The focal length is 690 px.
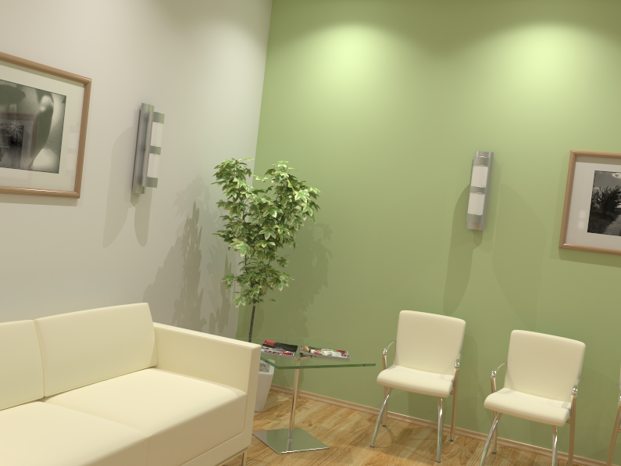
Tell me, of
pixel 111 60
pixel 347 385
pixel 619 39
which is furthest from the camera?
pixel 347 385

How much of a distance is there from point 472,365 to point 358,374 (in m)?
0.91

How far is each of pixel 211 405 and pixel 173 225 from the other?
65.4 inches

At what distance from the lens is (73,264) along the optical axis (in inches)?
160

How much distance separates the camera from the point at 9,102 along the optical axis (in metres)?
3.49

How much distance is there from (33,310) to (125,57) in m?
1.62

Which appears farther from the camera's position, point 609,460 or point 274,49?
point 274,49

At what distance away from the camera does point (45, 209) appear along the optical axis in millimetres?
3809

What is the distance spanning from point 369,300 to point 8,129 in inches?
119

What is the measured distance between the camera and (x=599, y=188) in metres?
4.84

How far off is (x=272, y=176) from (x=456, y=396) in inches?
81.0

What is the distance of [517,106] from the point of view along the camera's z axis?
506 cm

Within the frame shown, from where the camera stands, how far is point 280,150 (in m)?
5.83

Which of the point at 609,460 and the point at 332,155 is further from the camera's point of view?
the point at 332,155

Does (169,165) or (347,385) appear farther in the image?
(347,385)

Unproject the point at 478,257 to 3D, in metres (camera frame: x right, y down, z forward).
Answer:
(1.25, 0.18, 5.18)

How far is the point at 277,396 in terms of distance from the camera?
18.6 feet

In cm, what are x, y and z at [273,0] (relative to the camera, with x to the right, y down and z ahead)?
(-32, -198, 586)

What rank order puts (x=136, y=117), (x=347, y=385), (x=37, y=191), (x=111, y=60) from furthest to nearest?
1. (x=347, y=385)
2. (x=136, y=117)
3. (x=111, y=60)
4. (x=37, y=191)

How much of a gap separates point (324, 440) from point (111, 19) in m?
3.05

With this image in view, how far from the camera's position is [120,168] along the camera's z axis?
4.34m

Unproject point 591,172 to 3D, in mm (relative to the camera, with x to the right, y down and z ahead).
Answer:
(1967, -424, 4862)

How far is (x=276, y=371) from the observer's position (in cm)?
584
